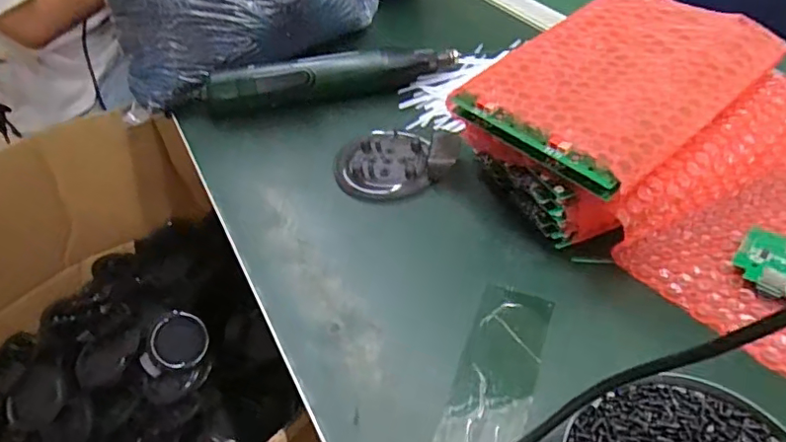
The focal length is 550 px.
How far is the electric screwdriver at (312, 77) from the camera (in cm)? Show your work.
Edge pixels: (198, 94), (456, 59)
Actual size parallel to the image plane: about 25.5 cm
Apparent size = sqrt((456 - 198)^2 + (94 - 59)^2) = 260 px
Depth = focal length * actual size / apparent size = 550 * 25.5 / 260 = 53.9 cm
